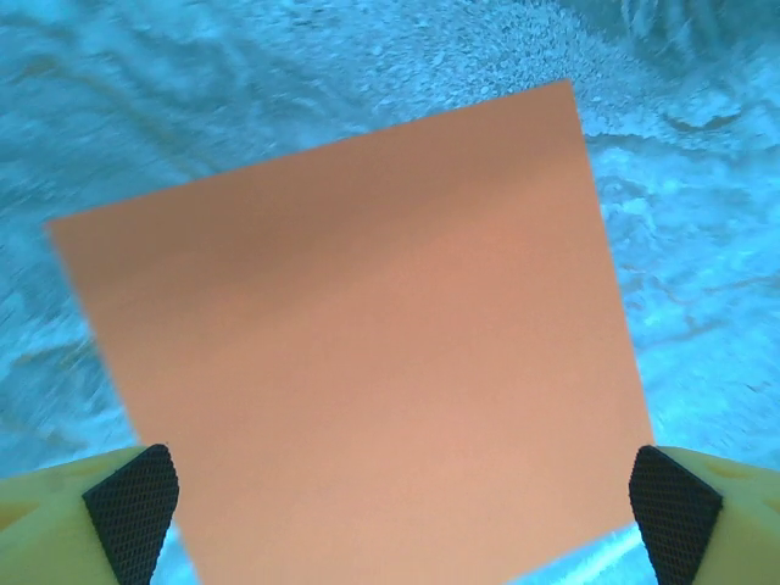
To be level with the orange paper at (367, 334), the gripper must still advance 3 inches.
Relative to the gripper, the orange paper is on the left.
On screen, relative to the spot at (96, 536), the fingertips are higher.
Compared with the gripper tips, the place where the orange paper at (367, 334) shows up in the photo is higher.
